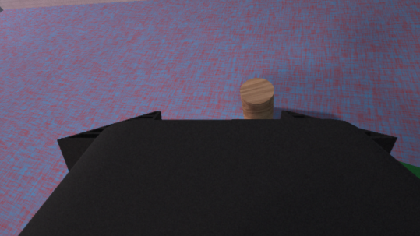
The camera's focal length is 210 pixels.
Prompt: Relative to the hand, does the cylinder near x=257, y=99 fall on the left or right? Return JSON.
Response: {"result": "right"}

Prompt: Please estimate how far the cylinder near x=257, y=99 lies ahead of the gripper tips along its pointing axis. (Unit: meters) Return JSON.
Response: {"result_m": 0.123}

